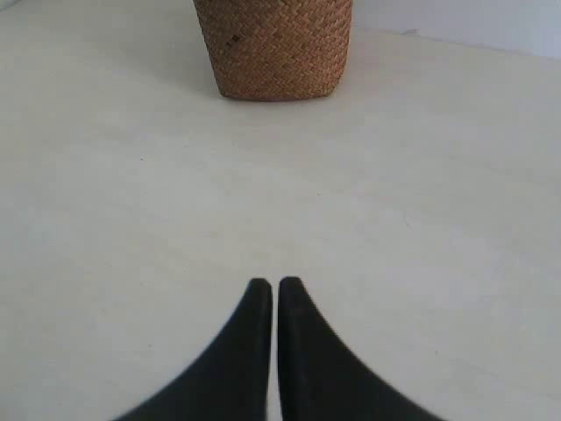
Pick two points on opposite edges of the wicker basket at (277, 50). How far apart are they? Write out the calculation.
Physical span ≈ 18.0 cm
Edge pixels: (209, 50), (346, 50)
Span in pixels = 346 − 209 = 137 px
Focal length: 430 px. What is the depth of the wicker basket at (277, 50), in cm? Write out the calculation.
Depth = focal length × physical span / span in pixels = 430 × 18.0 / 137 = 56.5 cm
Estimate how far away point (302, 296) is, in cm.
10.3
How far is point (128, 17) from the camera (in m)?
0.82
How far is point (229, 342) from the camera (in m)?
0.08
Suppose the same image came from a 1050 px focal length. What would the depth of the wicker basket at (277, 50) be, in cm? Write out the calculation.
Depth = focal length × physical span / span in pixels = 1050 × 18.0 / 137 = 138.0 cm
